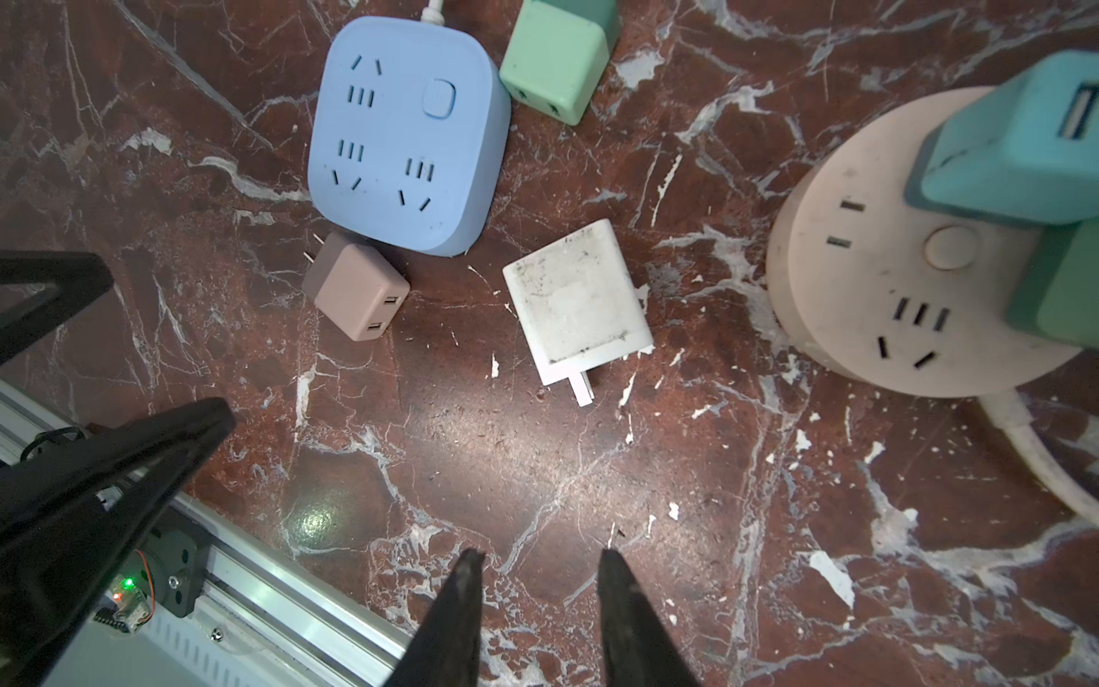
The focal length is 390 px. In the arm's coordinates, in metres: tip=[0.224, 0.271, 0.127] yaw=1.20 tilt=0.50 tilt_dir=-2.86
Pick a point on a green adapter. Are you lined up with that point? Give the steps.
Green adapter: at (566, 34)
Where the gripper would land: (600, 430)
Offset right in the picture ≈ -0.012 m
Offset up in the picture ≈ 0.172 m
Picture right, in the arm's axes = (cos(yaw), sin(yaw)) = (cos(1.20), sin(1.20)) = (0.362, 0.932)
Picture up, in the arm's axes = (-sin(yaw), cos(yaw)) = (-0.932, 0.362)
Move = offset right × picture right + offset up × picture up = -0.012 × (0.362, 0.932) + 0.172 × (-0.932, 0.362) = (-0.165, 0.051) m
Goal = tip + move = (0.224, 0.271) + (-0.165, 0.051) = (0.059, 0.322) m
Distance to move = √((-0.165)² + 0.051²) = 0.173 m
Lined up (within 0.02 m)? 0.173 ≥ 0.02, so no
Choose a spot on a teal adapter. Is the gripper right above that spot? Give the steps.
Teal adapter: at (967, 177)
Where the gripper would land: (600, 430)
Offset right in the picture ≈ 0.113 m
Offset up in the picture ≈ 0.095 m
Picture right, in the arm's axes = (cos(yaw), sin(yaw)) = (cos(1.20), sin(1.20)) = (0.362, 0.932)
Picture up, in the arm's axes = (-sin(yaw), cos(yaw)) = (-0.932, 0.362)
Move = offset right × picture right + offset up × picture up = 0.113 × (0.362, 0.932) + 0.095 × (-0.932, 0.362) = (-0.048, 0.140) m
Goal = tip + move = (0.224, 0.271) + (-0.048, 0.140) = (0.176, 0.411) m
Distance to move = √((-0.048)² + 0.140²) = 0.148 m
Lined up (within 0.02 m)? 0.148 ≥ 0.02, so no
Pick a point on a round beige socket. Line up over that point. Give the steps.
Round beige socket: at (890, 280)
Where the gripper would land: (600, 430)
Offset right in the picture ≈ 0.109 m
Offset up in the picture ≈ 0.069 m
Picture right, in the arm's axes = (cos(yaw), sin(yaw)) = (cos(1.20), sin(1.20)) = (0.362, 0.932)
Picture up, in the arm's axes = (-sin(yaw), cos(yaw)) = (-0.932, 0.362)
Move = offset right × picture right + offset up × picture up = 0.109 × (0.362, 0.932) + 0.069 × (-0.932, 0.362) = (-0.025, 0.127) m
Goal = tip + move = (0.224, 0.271) + (-0.025, 0.127) = (0.199, 0.398) m
Distance to move = √((-0.025)² + 0.127²) = 0.129 m
Lined up before moving (within 0.02 m)? 0.129 ≥ 0.02, so no
